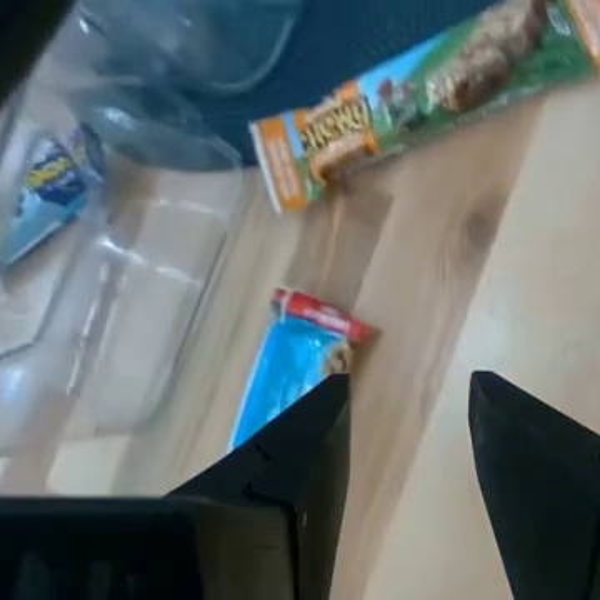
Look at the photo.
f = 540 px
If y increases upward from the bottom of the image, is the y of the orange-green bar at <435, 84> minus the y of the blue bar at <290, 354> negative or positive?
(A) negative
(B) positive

(B)

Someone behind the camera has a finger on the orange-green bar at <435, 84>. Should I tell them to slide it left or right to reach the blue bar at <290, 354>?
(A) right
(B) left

(B)

